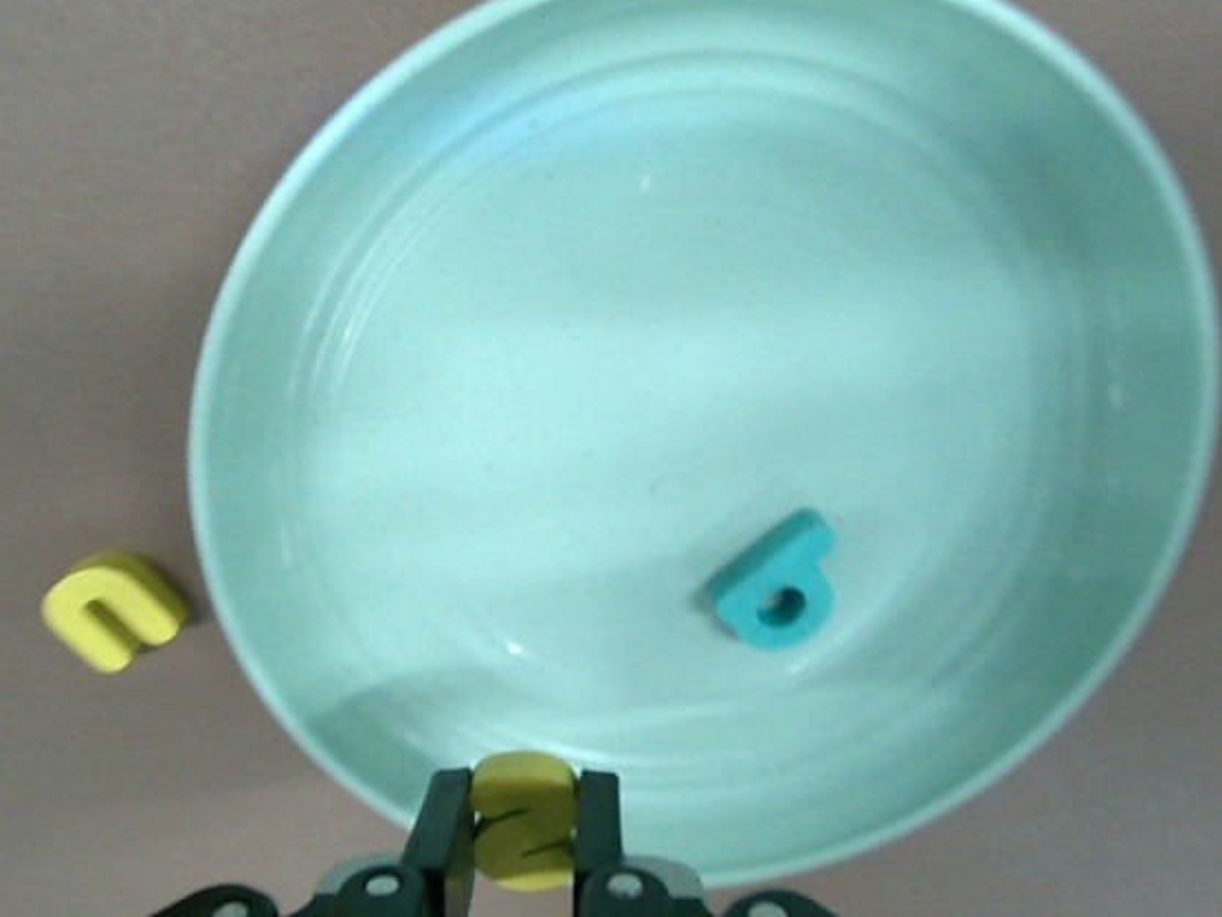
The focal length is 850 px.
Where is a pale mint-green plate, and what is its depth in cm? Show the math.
Position in the image: (429, 315)
Endpoints: (190, 435), (1214, 435)
Size in pixels = 1214 - 190 = 1024 px
True size ≈ 19.3 cm
Distance from the camera = focal length × true size / size in pixels = 850 × 19.3 / 1024 = 16.0 cm
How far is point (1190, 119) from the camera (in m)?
0.164
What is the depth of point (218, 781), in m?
0.221
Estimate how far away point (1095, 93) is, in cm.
13.5
